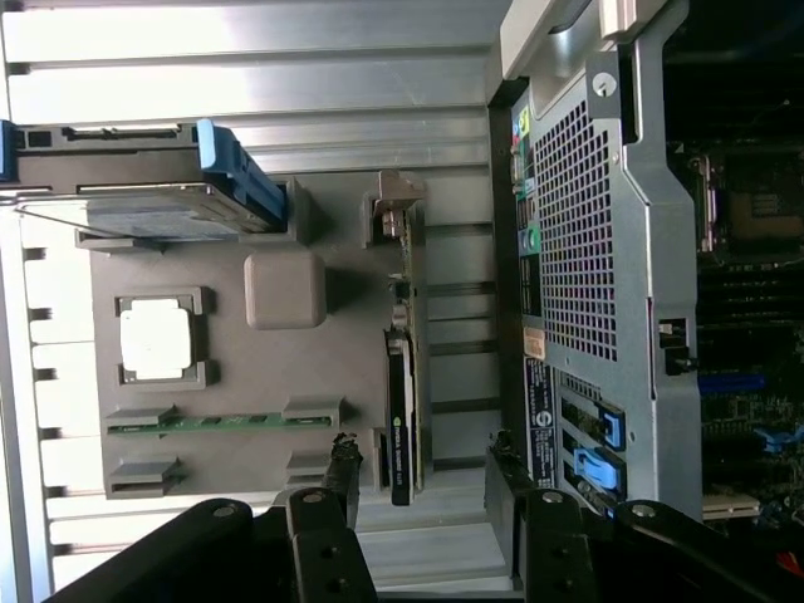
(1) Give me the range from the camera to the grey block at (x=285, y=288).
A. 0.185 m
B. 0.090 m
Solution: A
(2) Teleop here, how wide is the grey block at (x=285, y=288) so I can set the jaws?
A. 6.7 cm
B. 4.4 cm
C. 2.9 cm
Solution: C
